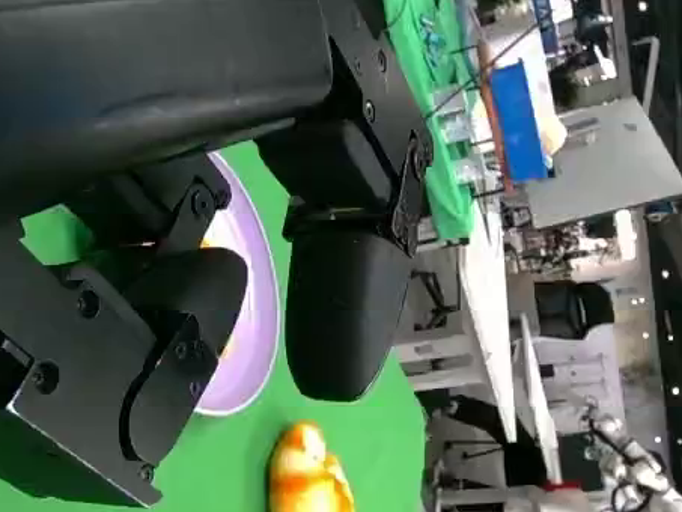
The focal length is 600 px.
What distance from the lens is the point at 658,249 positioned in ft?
16.631

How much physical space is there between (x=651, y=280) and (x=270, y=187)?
5.172 m

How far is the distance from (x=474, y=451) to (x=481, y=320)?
2.382m

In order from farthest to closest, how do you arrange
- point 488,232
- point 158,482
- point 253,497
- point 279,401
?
point 488,232, point 279,401, point 253,497, point 158,482

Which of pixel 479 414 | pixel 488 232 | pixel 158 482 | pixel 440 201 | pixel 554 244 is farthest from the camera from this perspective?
pixel 554 244

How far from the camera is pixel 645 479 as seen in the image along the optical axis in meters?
2.304

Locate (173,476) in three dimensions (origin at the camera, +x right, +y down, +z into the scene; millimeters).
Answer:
(-103, 136, 361)

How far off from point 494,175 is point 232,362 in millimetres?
984

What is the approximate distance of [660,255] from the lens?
16.574ft

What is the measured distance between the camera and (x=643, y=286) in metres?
4.864

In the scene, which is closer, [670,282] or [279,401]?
[279,401]

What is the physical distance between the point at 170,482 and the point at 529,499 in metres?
2.677

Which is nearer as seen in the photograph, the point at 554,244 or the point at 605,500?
the point at 605,500

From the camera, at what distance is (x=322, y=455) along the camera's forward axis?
0.483 meters

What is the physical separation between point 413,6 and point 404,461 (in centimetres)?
79.1

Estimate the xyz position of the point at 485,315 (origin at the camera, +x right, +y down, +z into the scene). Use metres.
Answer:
(0.355, 0.147, 1.460)

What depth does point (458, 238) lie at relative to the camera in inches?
47.37

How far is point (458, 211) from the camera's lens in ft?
3.798

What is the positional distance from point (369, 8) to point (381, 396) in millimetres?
658

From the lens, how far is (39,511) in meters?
0.271

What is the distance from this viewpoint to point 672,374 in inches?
190.39

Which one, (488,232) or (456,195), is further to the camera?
(488,232)

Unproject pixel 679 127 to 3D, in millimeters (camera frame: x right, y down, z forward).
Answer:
(3194, -1220, 5553)
